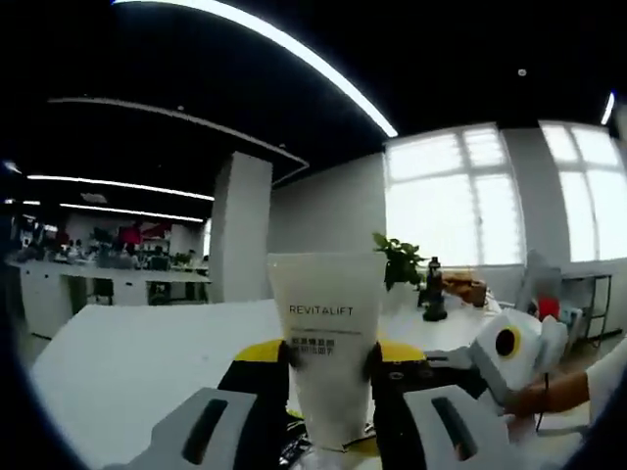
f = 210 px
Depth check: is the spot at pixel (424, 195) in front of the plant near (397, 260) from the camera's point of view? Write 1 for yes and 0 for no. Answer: 0
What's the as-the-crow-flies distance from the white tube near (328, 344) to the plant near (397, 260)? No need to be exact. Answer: about 1.0 m
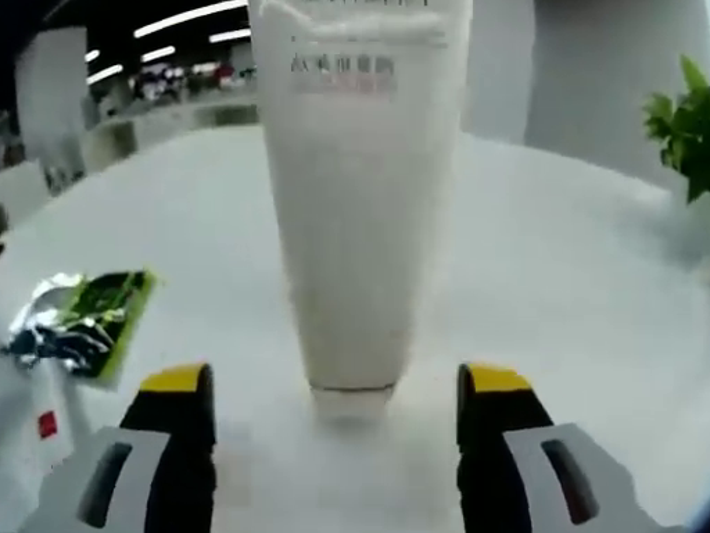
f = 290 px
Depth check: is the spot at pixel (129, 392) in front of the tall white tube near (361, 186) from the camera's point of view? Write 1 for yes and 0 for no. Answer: 0
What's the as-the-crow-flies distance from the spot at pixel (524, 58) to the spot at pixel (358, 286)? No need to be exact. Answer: about 2.8 m
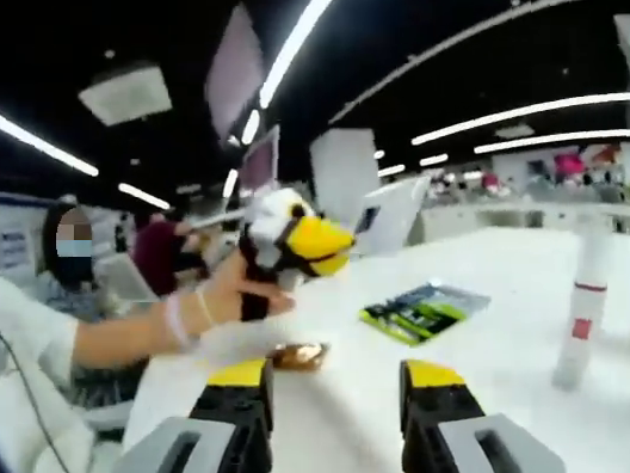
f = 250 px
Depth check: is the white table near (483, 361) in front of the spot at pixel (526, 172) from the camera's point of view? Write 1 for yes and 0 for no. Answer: 1
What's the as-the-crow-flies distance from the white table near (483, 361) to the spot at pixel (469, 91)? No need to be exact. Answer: about 4.5 m
